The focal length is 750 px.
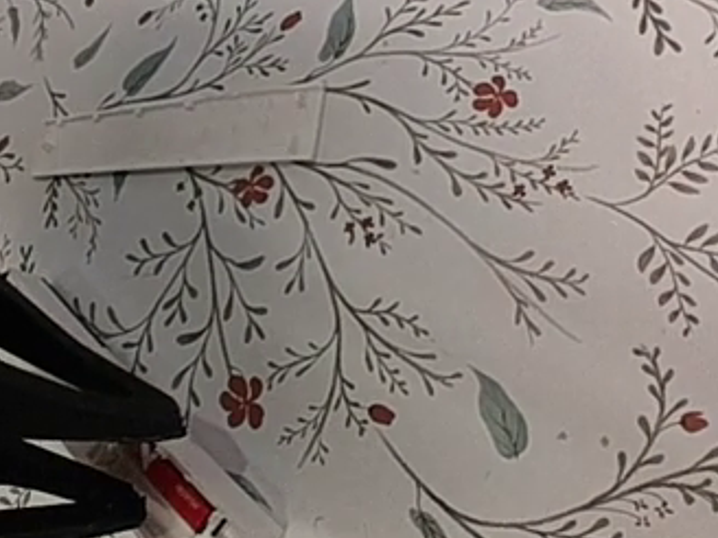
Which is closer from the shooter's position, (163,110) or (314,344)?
(314,344)

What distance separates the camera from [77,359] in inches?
7.89

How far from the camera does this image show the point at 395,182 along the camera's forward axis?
231 millimetres

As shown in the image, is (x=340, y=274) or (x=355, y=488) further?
(x=340, y=274)

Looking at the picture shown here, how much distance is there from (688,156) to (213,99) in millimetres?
172

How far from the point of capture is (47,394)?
16.8 centimetres

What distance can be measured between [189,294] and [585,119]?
14.3 cm

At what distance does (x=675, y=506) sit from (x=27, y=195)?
0.939 ft

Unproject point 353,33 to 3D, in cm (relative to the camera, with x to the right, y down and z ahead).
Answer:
(-0.1, -8.2, 25.3)

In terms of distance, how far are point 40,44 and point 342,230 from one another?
0.217 meters

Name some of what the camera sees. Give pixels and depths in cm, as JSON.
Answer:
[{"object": "thin flat white cover strip", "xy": [184, 136], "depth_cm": 27.7}, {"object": "remote control", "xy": [237, 519], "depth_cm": 21.7}]

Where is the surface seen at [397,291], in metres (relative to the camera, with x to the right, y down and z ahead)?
(0.011, 0.007, 0.221)

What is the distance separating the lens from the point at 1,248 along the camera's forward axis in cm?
31.4

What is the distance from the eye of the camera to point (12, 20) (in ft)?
1.201

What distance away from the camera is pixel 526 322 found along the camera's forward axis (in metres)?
0.201

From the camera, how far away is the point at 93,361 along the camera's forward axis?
0.663 feet

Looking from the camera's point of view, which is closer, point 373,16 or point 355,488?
point 355,488

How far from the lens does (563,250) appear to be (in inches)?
7.90
